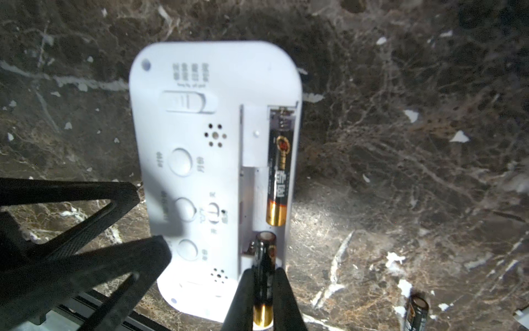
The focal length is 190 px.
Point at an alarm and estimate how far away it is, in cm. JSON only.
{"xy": [200, 129], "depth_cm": 7.9}
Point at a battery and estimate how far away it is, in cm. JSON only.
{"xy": [264, 254], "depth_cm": 8.6}
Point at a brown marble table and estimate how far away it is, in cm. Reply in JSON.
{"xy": [400, 143], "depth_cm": 10.8}
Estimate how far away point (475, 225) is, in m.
0.112
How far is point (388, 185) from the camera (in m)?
0.116
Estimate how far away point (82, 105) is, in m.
0.142
